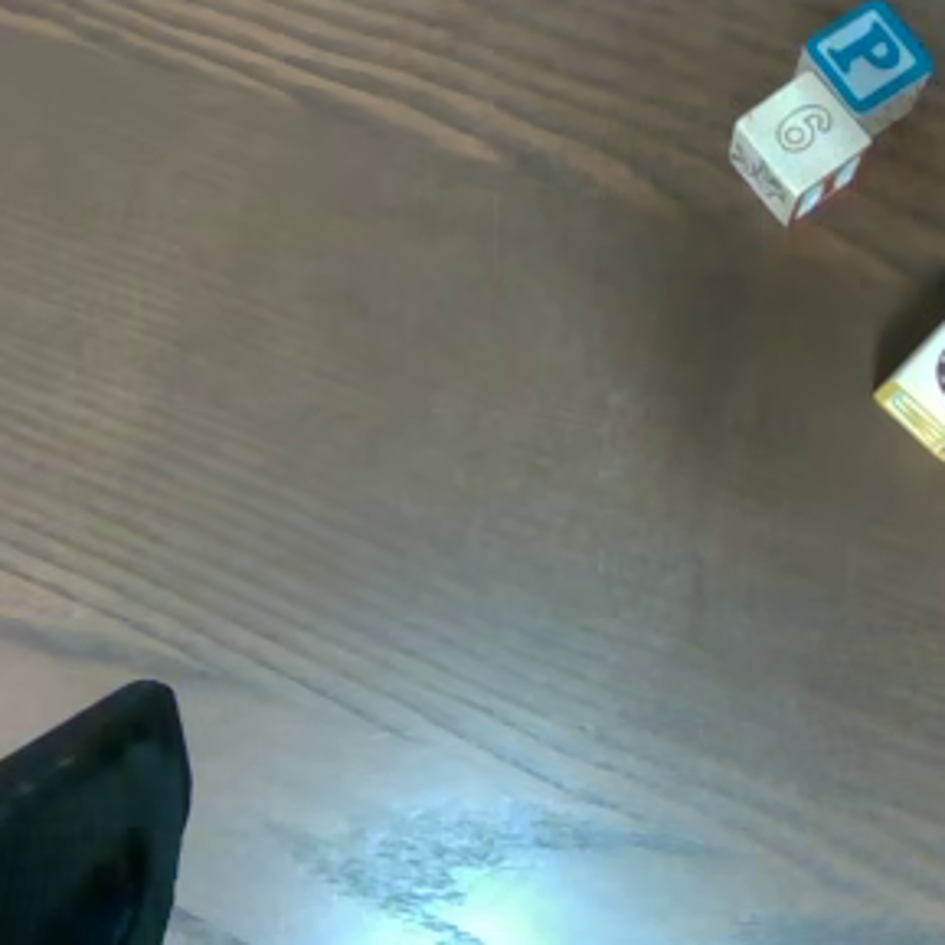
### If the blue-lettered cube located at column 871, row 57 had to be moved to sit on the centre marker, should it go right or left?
left

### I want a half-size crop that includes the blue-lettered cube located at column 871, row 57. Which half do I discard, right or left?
left

